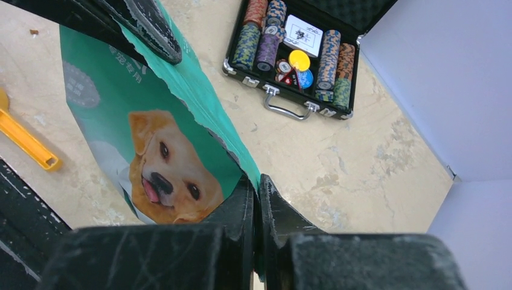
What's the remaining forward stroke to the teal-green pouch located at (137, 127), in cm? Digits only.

6.7

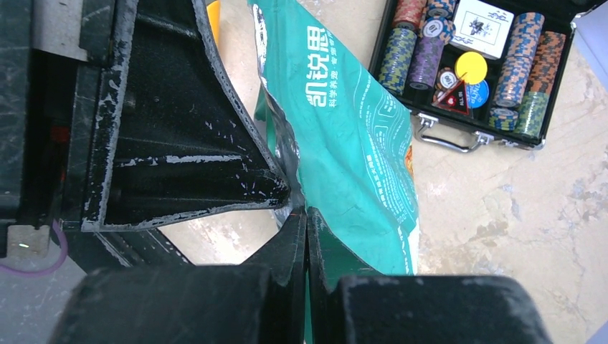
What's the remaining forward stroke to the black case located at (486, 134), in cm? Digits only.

28.5

